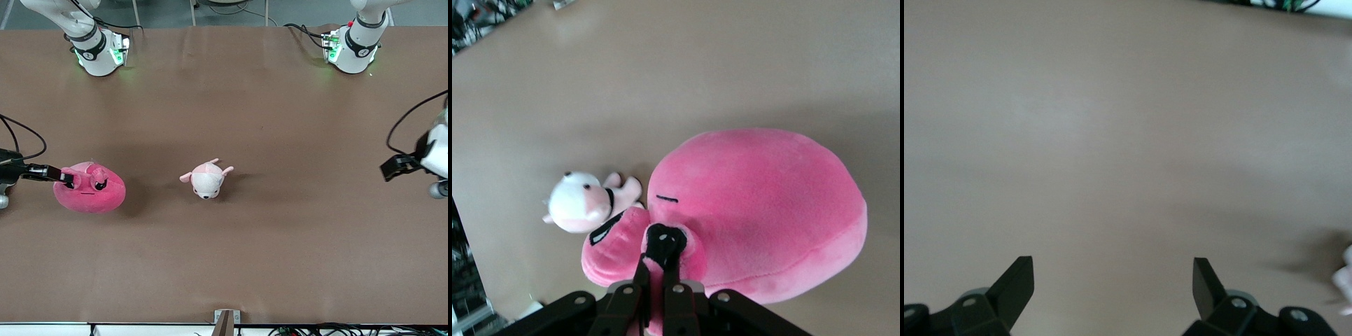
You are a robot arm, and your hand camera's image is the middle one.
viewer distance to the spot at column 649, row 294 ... 0.13 metres
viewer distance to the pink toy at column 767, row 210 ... 0.18 metres
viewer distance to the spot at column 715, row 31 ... 0.41 metres
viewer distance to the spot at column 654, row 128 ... 0.52 metres
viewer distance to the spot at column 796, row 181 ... 0.19 metres
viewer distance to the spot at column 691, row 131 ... 0.47 metres
